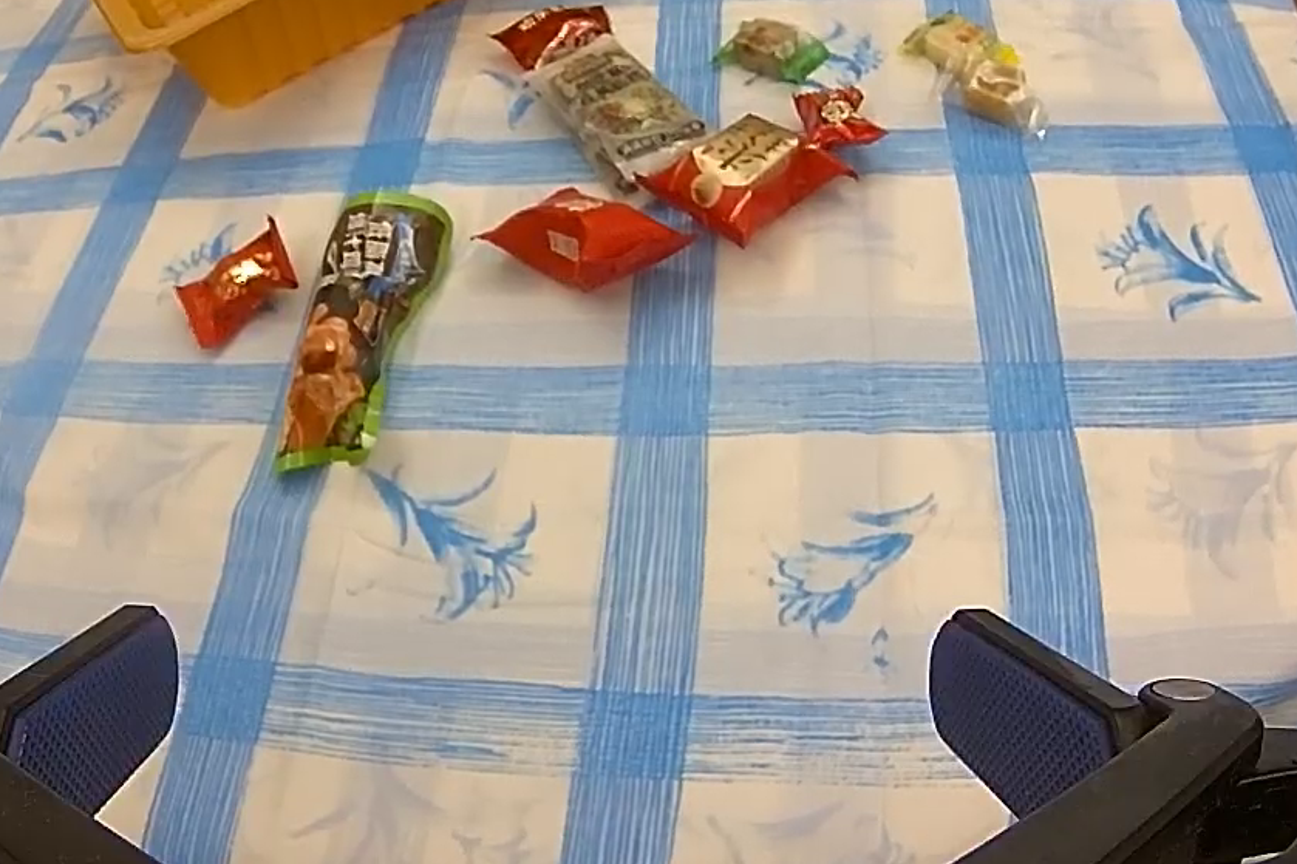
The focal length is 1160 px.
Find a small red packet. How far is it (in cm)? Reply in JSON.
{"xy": [234, 278], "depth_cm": 41.1}
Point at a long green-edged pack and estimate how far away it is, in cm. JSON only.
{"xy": [356, 325], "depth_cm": 37.9}
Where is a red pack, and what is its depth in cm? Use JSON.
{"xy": [585, 237], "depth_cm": 37.3}
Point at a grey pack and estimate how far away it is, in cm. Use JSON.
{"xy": [619, 98], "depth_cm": 43.0}
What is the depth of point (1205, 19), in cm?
43.8
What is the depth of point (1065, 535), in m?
0.311
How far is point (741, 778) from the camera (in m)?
0.286
